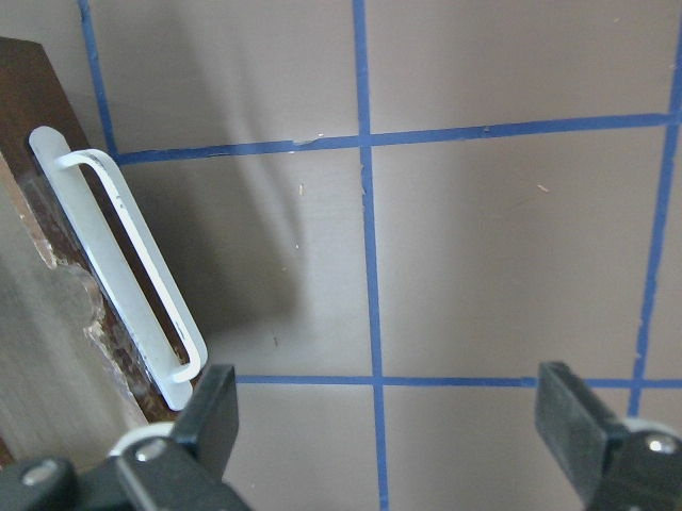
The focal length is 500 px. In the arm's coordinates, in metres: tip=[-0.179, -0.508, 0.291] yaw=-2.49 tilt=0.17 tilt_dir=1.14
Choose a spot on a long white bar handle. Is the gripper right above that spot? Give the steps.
Long white bar handle: at (60, 164)
Going straight down, the gripper lands at: (421, 204)
Offset right in the picture ≈ -0.212 m
Offset up in the picture ≈ 0.052 m
Picture right, in the arm's axes = (cos(yaw), sin(yaw)) = (cos(-2.49), sin(-2.49)) = (-0.795, -0.606)
Picture up, in the arm's axes = (-sin(yaw), cos(yaw)) = (0.606, -0.795)
Move = offset right * picture right + offset up * picture up = -0.212 * (-0.795, -0.606) + 0.052 * (0.606, -0.795) = (0.200, 0.087) m
Goal = tip + move = (-0.179, -0.508) + (0.200, 0.087) = (0.021, -0.421) m
Length of the move = sqrt(0.200^2 + 0.087^2) = 0.218 m
Lined up (within 0.02 m)? 0.218 >= 0.02, so no
